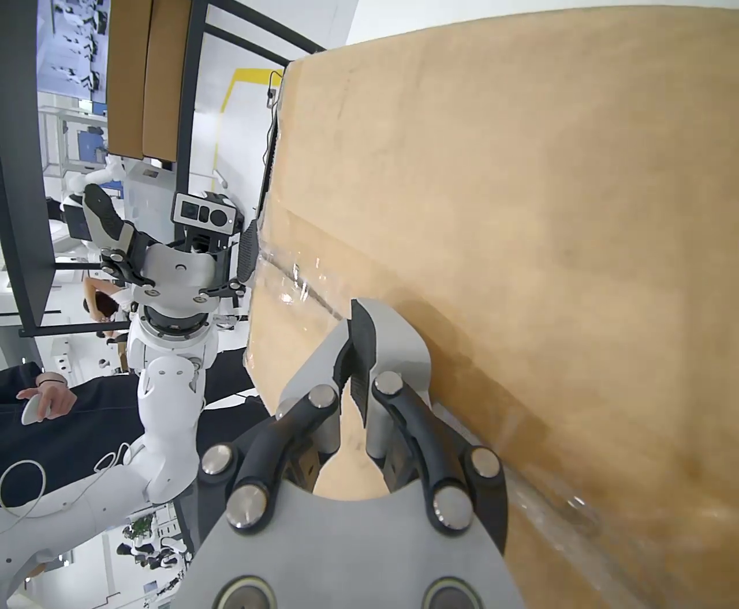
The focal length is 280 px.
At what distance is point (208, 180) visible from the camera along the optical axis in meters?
2.275

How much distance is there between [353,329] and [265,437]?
4.9 centimetres

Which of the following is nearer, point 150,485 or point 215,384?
point 150,485

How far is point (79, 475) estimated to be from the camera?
0.578 meters

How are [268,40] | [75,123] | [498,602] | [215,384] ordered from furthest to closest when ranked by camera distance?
[75,123], [268,40], [215,384], [498,602]

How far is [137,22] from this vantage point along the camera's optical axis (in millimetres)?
421

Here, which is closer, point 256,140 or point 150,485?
point 150,485

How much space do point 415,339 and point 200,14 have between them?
0.698m

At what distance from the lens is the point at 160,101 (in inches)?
19.37

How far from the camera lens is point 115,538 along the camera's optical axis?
8.584ft

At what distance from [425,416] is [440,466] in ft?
0.043

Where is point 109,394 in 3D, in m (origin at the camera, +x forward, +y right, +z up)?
(0.696, -0.666, -0.248)

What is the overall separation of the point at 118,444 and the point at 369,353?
88.4 cm

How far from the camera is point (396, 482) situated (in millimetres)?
79

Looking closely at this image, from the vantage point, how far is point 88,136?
2.531 meters

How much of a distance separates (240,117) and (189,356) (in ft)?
6.695

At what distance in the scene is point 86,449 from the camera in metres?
0.603

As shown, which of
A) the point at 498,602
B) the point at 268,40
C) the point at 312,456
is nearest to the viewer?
the point at 498,602

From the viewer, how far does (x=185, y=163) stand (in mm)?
562

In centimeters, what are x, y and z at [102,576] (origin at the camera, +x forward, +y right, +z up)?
(252.7, -273.7, -287.5)

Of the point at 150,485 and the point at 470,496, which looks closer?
the point at 470,496

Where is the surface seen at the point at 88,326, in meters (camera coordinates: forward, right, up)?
(0.639, -0.664, -0.064)

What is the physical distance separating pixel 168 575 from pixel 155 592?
22.6 cm
